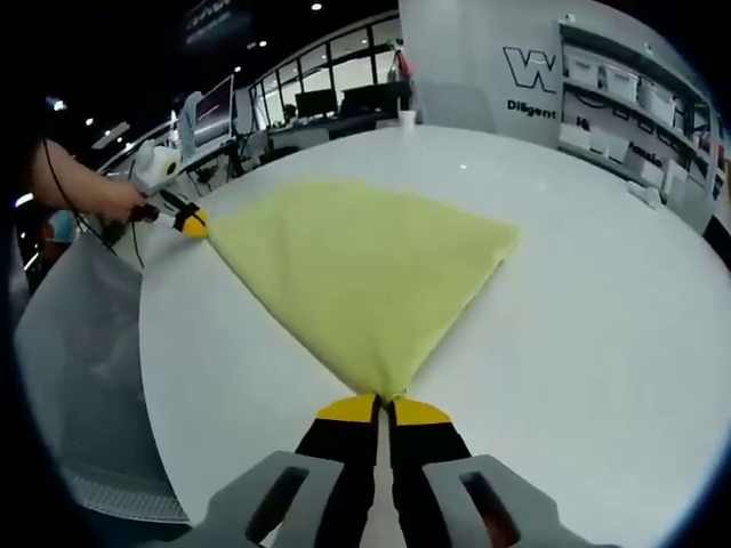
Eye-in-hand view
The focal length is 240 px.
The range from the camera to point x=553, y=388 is 4.3 in.
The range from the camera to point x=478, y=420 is 4.2 in.
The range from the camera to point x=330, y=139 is 76.6 in.
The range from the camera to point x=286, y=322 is 6.7 in.
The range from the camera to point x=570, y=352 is 4.8 in.
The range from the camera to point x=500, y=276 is 7.2 in.
